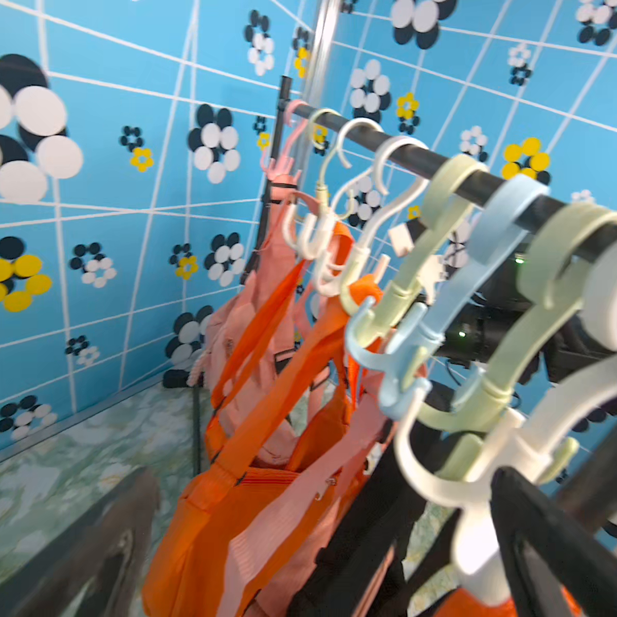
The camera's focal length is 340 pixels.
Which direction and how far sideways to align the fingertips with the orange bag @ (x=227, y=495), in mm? Left 83mm
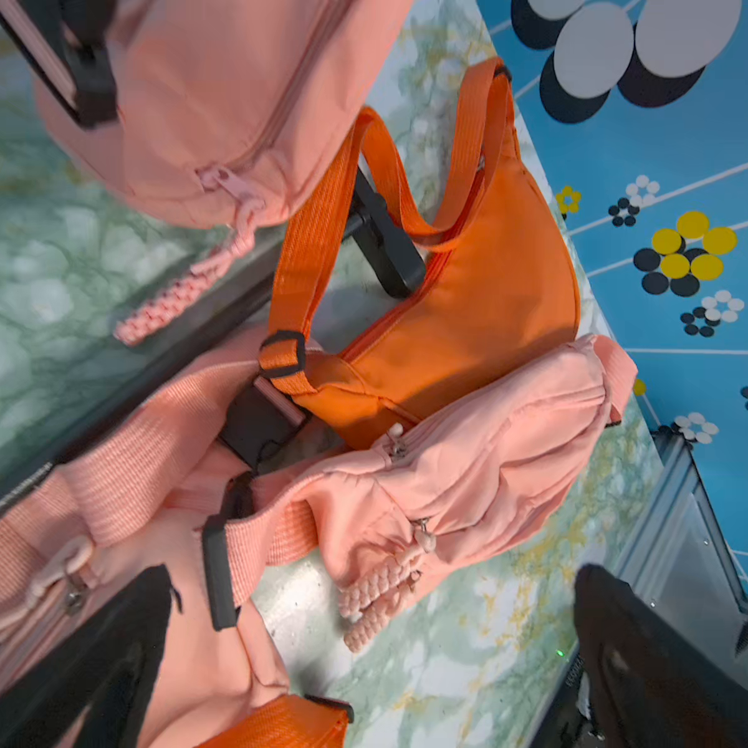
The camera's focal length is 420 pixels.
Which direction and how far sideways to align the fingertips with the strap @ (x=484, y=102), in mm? Right 104mm
